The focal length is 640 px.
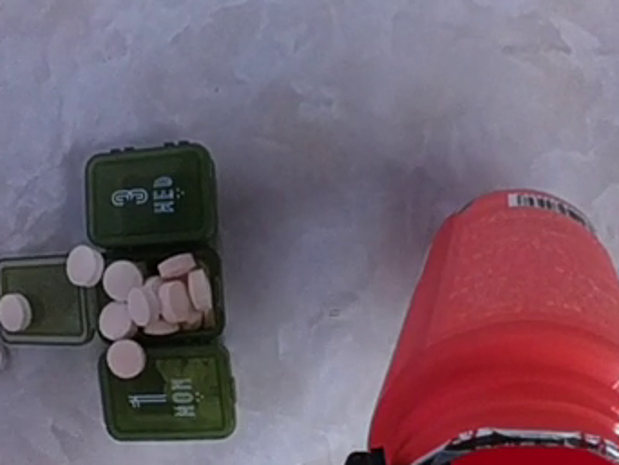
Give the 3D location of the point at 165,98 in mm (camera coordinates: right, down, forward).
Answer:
(-50, -45, 214)

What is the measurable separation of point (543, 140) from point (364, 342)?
0.092m

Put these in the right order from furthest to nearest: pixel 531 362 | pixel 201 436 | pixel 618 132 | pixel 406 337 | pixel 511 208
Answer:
pixel 618 132 → pixel 201 436 → pixel 511 208 → pixel 406 337 → pixel 531 362

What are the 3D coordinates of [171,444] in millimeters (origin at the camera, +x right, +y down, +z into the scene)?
(-48, 72, 207)

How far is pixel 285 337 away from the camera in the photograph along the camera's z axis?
0.680ft

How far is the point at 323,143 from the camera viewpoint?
21.1 cm

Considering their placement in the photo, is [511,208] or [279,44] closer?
[511,208]

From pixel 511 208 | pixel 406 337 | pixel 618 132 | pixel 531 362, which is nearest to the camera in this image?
pixel 531 362

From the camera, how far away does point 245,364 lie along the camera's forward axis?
20.7 centimetres

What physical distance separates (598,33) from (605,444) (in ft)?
0.587

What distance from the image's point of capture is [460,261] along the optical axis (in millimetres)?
132

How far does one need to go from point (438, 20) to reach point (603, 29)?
2.48 inches

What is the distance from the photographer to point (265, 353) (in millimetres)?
207

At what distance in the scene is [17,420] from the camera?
20.9 cm

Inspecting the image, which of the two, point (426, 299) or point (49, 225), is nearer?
point (426, 299)

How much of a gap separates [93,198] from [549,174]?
14.9 centimetres

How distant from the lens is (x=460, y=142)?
20.9 centimetres

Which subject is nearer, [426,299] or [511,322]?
[511,322]

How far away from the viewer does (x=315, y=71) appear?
8.37 inches

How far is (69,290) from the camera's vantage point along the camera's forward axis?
0.640 ft

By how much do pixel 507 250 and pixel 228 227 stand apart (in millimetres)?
106

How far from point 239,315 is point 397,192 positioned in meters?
0.066

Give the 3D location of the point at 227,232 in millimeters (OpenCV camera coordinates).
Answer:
(-27, 0, 210)
